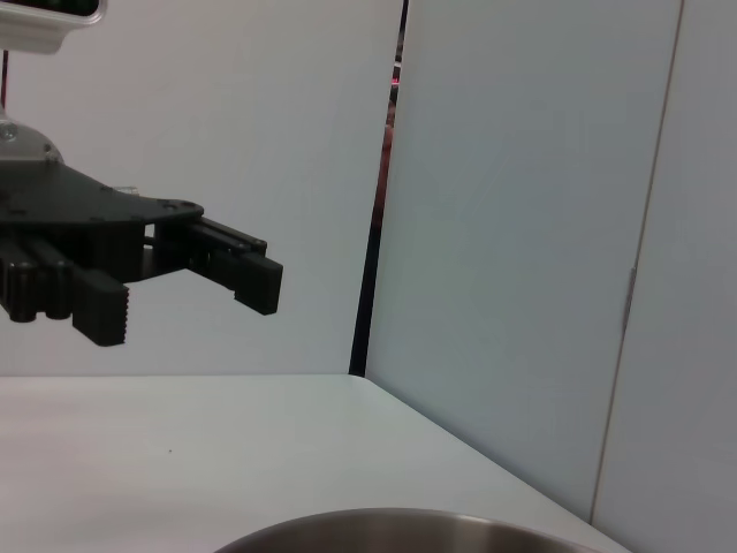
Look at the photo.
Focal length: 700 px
Operator: From the camera, how far is the tall grey panel at (x=517, y=232)?
1: 64.5 centimeters
2: 140.4 centimeters
3: 95.1 centimeters
4: 207.1 centimeters
Robot: 1: 64.5 centimeters
Operator: From the camera, how far is the spot at (x=272, y=452)?
1: 60.1 centimeters
2: 235.2 centimeters
3: 118.9 centimeters
4: 30.4 centimeters
Robot: 1: 60.1 centimeters
Operator: From the camera, how far is the spot at (x=213, y=175)?
1: 291.4 centimeters
2: 571.0 centimeters
3: 148.7 centimeters
4: 75.9 centimeters
Robot: 4: 75.9 centimeters
Operator: From the camera, how far is the spot at (x=529, y=309)?
1: 62.8 centimeters
2: 103.1 centimeters
Robot: 1: 62.8 centimeters
Operator: From the camera, how far is the spot at (x=372, y=286)?
1: 50.9 centimeters
2: 154.9 centimeters
3: 88.8 centimeters
4: 270.2 centimeters
Robot: 3: 88.8 centimeters
